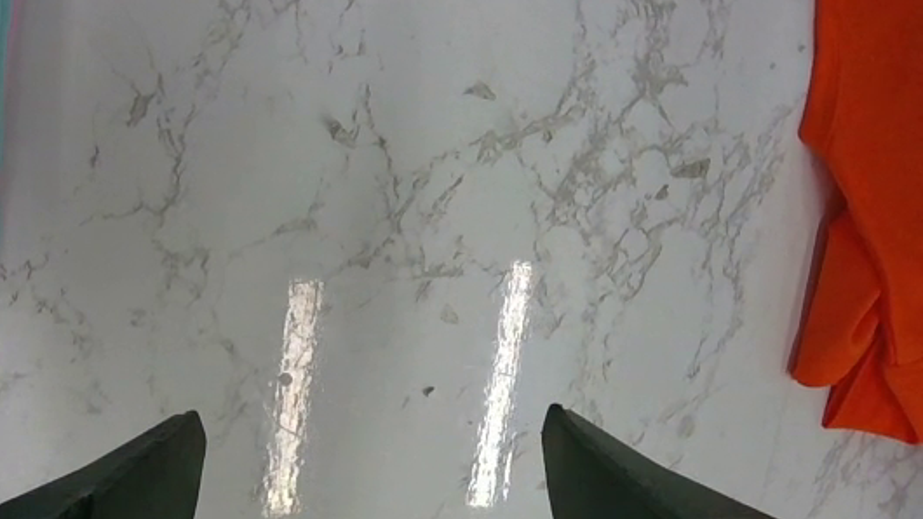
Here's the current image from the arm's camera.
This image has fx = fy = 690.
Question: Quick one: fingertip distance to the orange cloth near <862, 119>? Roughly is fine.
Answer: ~14 in

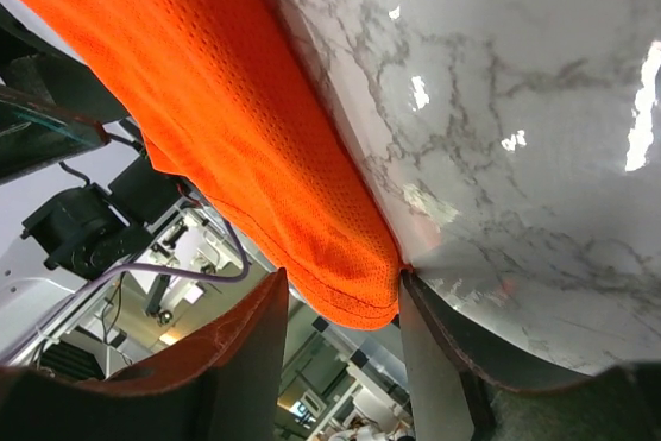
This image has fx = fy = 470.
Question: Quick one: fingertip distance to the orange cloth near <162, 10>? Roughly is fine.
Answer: ~4 in

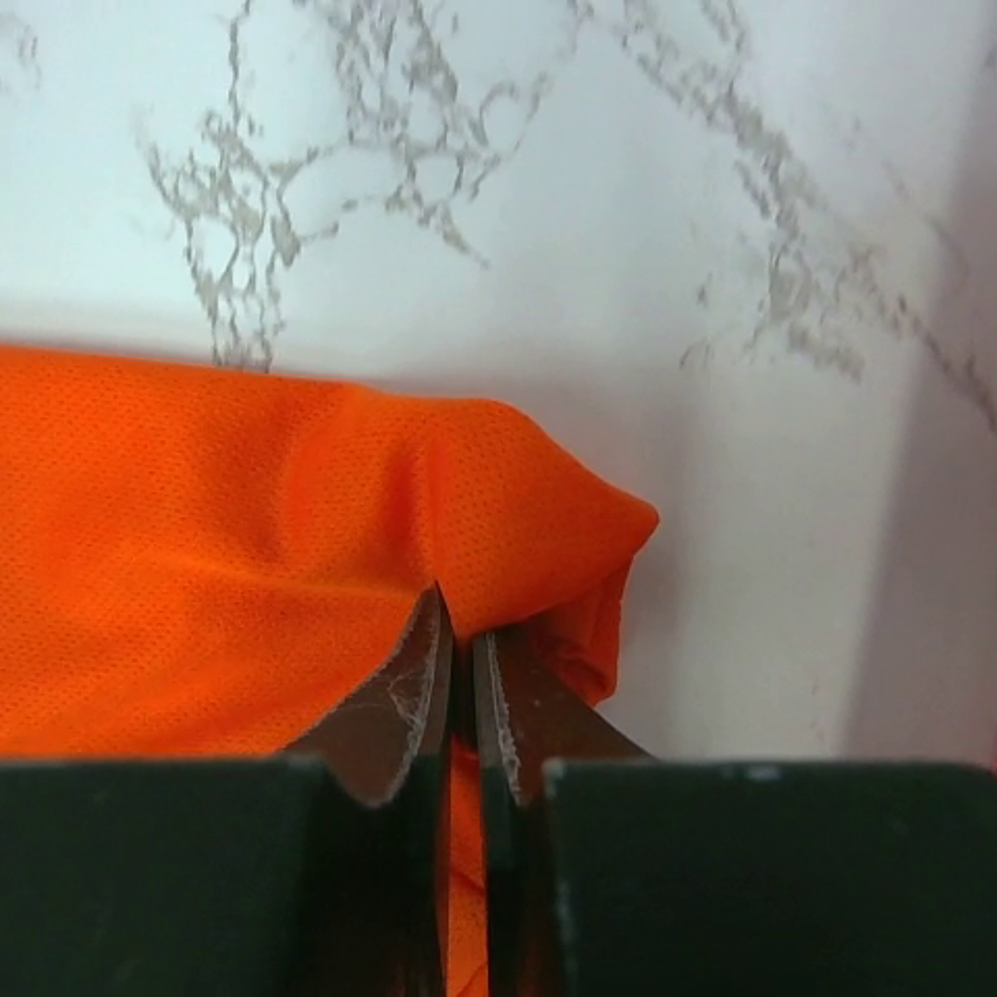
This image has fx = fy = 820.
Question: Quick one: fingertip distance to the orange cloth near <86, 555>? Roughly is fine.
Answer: ~3 in

